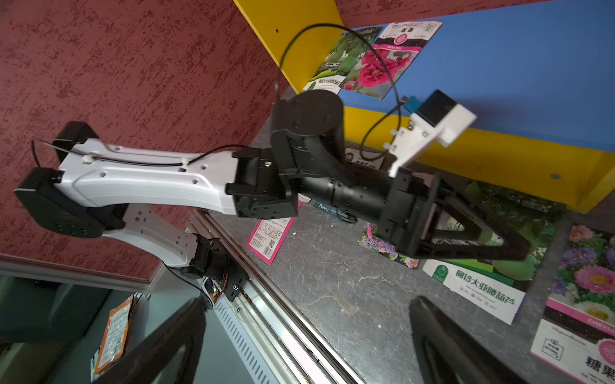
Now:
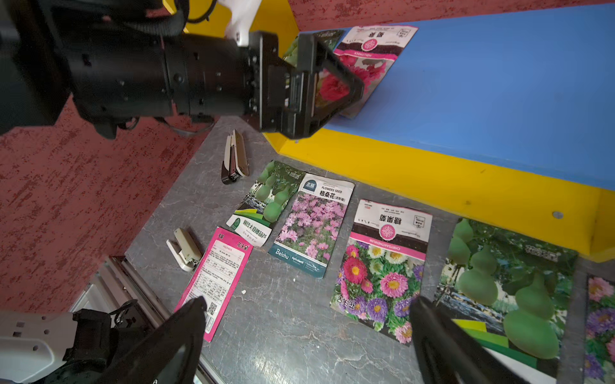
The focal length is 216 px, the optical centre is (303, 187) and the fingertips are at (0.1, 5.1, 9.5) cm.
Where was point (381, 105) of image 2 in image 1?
[406, 89]
